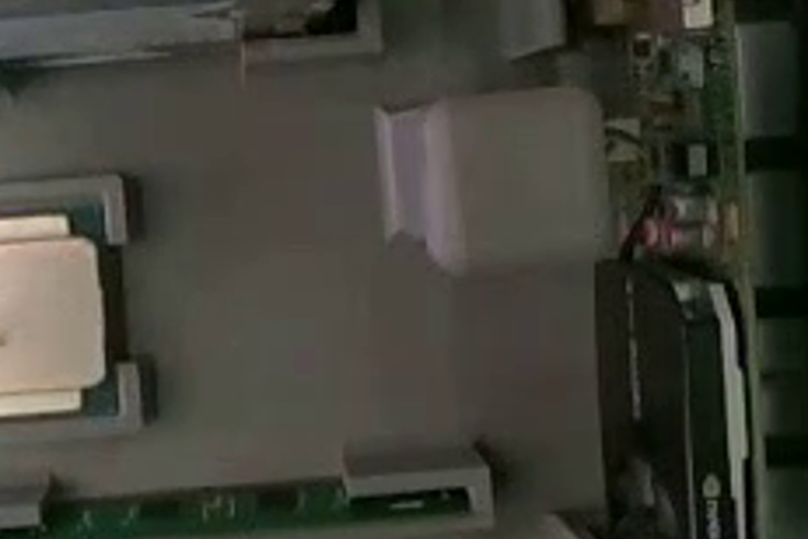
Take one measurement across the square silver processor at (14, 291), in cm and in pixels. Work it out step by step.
True size ≈ 4.9 cm
Edge pixels: (9, 217), (23, 413)
Apparent size = √((23 - 9)² + (413 - 217)²) = 196 px
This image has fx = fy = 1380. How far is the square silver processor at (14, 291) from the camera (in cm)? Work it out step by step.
Depth = focal length × true size / apparent size = 1380 × 4.9 / 196 = 34.5 cm
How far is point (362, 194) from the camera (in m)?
0.36
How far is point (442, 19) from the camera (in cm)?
36.2
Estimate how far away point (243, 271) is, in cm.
35.8
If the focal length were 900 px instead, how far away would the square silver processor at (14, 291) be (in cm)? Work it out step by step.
Depth = focal length × true size / apparent size = 900 × 4.9 / 196 = 22.5 cm
